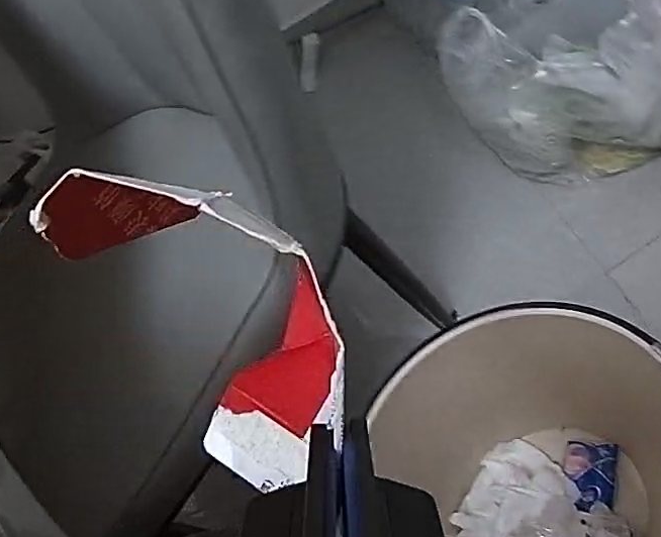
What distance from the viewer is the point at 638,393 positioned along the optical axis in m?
0.405

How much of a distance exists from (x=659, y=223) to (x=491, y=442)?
46.1 centimetres

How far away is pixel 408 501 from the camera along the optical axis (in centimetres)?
9.6

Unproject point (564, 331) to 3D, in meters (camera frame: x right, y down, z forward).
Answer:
(0.160, 0.043, 0.404)

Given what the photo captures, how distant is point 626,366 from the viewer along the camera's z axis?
0.391 meters

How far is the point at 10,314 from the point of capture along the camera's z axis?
599 millimetres

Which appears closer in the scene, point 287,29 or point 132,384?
point 132,384

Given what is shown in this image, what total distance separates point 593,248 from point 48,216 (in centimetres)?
84.0

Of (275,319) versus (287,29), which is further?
(287,29)

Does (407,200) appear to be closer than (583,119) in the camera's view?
No

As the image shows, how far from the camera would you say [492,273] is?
88.3cm

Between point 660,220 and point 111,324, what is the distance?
73.4 centimetres

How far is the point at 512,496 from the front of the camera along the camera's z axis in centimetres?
54.4

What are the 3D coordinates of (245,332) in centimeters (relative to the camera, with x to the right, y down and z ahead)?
(-6.5, 4.9, 46.8)

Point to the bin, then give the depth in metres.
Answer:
(542, 455), 0.561 metres

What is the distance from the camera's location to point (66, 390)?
51.6 cm

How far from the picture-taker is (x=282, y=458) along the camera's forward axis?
123mm

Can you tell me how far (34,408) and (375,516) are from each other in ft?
1.722
